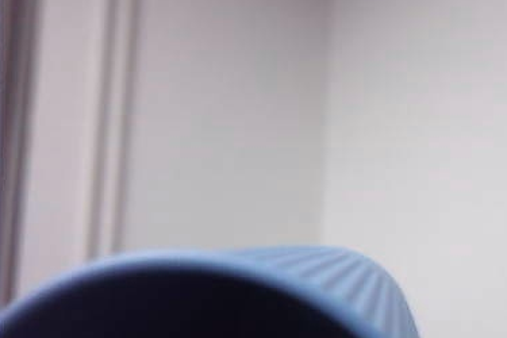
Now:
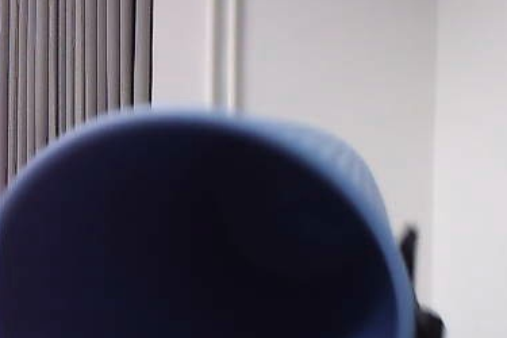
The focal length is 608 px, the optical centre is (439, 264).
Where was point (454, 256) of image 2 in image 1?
out of view
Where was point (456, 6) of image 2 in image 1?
[349, 106]
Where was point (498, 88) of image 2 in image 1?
[387, 185]
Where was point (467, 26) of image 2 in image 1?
[359, 126]
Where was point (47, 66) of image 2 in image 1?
out of view
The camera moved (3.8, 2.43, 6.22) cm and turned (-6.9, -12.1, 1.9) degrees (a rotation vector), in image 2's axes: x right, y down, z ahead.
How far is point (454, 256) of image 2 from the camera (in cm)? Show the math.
In image 1: out of view, so can't triangulate
Depth by eye ≈ 137.0 cm
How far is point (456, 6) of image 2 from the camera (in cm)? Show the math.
In image 1: (349, 106)
Lens distortion: small
With the camera's turn undone = (349, 106) rotated by (6.9, 12.1, -1.9) degrees = (471, 28)
Shift in y = 28 − 6 = 22 px
Pixels from centre = 28 − 264 = -236 px
Depth = (focal length × move down − pixels from centre × move ahead) ÷ shift = (608 × 2.43 − (-236) × 6.22) ÷ 22 = (1477.44 − (-1467.92)) ÷ 22 = 2945.36 ÷ 22 = 133.9 cm
